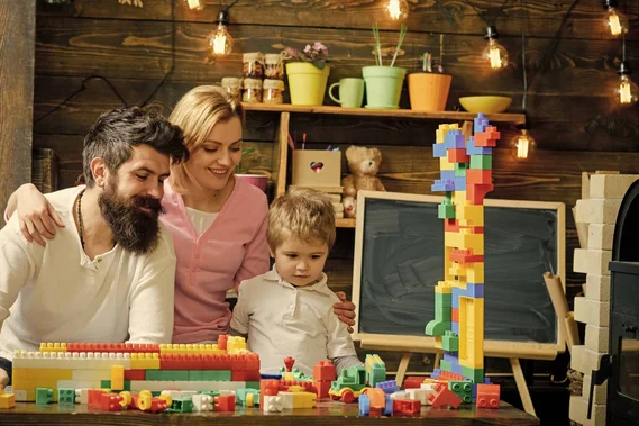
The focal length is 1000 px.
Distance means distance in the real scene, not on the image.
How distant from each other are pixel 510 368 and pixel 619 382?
1.38m

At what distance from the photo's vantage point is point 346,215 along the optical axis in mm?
4102

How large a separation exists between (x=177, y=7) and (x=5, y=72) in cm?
94

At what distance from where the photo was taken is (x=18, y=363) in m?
1.86

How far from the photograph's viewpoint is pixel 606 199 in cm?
340

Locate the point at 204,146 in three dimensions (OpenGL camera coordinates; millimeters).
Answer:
(-316, 183, -2759)

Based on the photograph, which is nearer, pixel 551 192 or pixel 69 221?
pixel 69 221

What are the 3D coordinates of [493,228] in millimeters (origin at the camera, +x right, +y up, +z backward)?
(703, -63, -4038)

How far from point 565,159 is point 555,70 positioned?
389 millimetres

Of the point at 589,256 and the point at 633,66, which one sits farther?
the point at 633,66

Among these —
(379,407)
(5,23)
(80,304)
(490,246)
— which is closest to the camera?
(379,407)

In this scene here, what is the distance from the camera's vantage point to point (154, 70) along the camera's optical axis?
13.6ft

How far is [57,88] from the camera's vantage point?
408 centimetres

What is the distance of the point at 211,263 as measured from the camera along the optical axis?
9.22ft

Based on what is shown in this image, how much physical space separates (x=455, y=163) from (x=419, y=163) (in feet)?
7.24

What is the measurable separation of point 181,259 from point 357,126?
1.64 meters

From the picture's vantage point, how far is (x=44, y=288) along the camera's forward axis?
2386 millimetres

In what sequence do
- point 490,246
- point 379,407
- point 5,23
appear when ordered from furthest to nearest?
1. point 490,246
2. point 5,23
3. point 379,407

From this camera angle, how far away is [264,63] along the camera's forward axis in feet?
13.3

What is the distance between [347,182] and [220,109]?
142 cm

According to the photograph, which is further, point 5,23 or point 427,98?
point 427,98

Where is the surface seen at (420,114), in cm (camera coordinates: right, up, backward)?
(41, 40, -406)

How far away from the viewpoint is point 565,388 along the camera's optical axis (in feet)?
13.7
